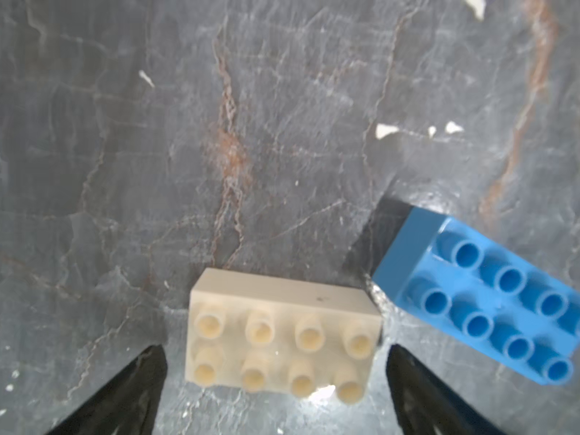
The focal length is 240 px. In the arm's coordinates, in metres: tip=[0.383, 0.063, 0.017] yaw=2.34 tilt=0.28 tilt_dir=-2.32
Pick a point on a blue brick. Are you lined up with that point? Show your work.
Blue brick: pixel (490, 297)
Where the gripper would land: (280, 356)
Offset right in the picture ~ 0.067 m
Offset up in the picture ~ 0.031 m
Picture right, in the arm's axes = (cos(yaw), sin(yaw)) = (cos(2.34), sin(2.34)) = (-0.696, 0.718)
Picture up, in the arm's axes = (-sin(yaw), cos(yaw)) = (-0.718, -0.696)
Move = offset right * picture right + offset up * picture up = 0.067 * (-0.696, 0.718) + 0.031 * (-0.718, -0.696) = (-0.069, 0.027) m
New position = tip + move = (0.383, 0.063) + (-0.069, 0.027) = (0.314, 0.090) m
Length of the move = sqrt((-0.069)**2 + 0.027**2) = 0.074 m
Lined up (within 0.02 m)? 0.074 >= 0.02, so no
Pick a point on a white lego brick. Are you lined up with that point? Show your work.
White lego brick: pixel (284, 331)
Where the gripper would land: (280, 356)
Offset right in the picture ~ 0.002 m
Offset up in the picture ~ 0.019 m
Picture right, in the arm's axes = (cos(yaw), sin(yaw)) = (cos(2.34), sin(2.34)) = (-0.696, 0.718)
Picture up, in the arm's axes = (-sin(yaw), cos(yaw)) = (-0.718, -0.696)
Move = offset right * picture right + offset up * picture up = 0.002 * (-0.696, 0.718) + 0.019 * (-0.718, -0.696) = (-0.015, -0.012) m
New position = tip + move = (0.383, 0.063) + (-0.015, -0.012) = (0.368, 0.051) m
Length of the move = sqrt((-0.015)**2 + (-0.012)**2) = 0.019 m
Lined up (within 0.02 m)? 0.019 < 0.02, so yes
